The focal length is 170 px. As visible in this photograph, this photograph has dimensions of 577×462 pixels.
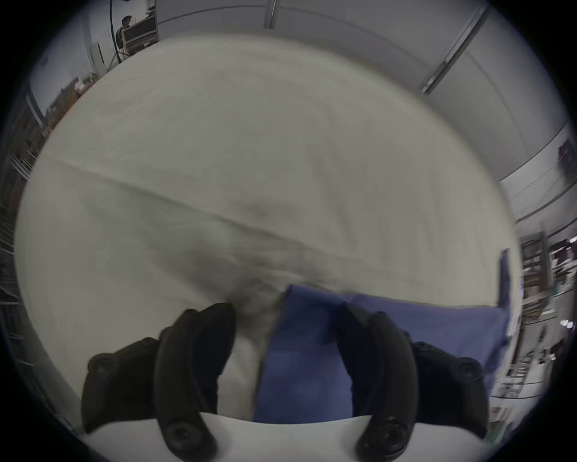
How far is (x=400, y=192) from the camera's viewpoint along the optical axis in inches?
5.19

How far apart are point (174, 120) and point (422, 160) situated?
11.14 inches

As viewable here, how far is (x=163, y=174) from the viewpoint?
102mm

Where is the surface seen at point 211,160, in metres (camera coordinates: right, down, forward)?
(-0.057, -0.053, 0.111)

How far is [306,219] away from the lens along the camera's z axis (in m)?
0.108

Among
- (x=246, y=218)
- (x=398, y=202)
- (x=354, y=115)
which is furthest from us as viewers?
(x=354, y=115)

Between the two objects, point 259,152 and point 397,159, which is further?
point 397,159

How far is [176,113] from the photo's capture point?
122 millimetres

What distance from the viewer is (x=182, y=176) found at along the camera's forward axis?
0.340ft

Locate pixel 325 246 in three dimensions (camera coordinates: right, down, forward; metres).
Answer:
(0.023, 0.009, 0.105)

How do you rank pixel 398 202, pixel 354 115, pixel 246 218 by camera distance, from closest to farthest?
pixel 246 218, pixel 398 202, pixel 354 115

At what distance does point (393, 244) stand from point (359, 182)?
56 mm

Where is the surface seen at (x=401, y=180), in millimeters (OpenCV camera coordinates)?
(109, -49, 137)

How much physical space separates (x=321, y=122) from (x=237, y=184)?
0.106m

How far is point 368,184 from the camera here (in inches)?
5.00

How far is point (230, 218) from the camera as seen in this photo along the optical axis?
10.1 cm

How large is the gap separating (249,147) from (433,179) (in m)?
0.209

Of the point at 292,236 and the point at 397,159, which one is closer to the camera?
the point at 292,236

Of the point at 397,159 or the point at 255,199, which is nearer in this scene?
the point at 255,199

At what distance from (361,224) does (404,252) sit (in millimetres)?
44

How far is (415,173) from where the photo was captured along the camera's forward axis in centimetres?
14.7

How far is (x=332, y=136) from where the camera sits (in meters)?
0.138
